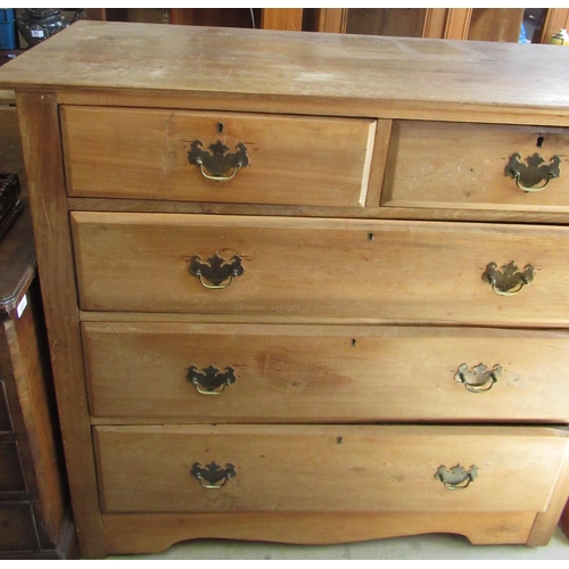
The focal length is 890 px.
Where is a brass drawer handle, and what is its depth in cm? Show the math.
Position in the image: (217, 159)
Endpoints: (188, 157), (248, 163)
Span in the image = √((248 - 188)² + (163 - 157)²) = 60 px
True span ≈ 9.6 cm
Distance = focal length · true span / span in the image = 890 · 9.6 / 60 = 142.4 cm
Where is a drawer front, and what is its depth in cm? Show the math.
Position in the image: (175, 143)
Endpoints: (66, 150), (369, 164)
Span in the image = √((369 - 66)² + (164 - 150)²) = 303 px
True span ≈ 48.3 cm
Distance = focal length · true span / span in the image = 890 · 48.3 / 303 = 141.9 cm
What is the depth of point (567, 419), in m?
1.693
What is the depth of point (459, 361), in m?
1.615
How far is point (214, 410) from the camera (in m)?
1.633
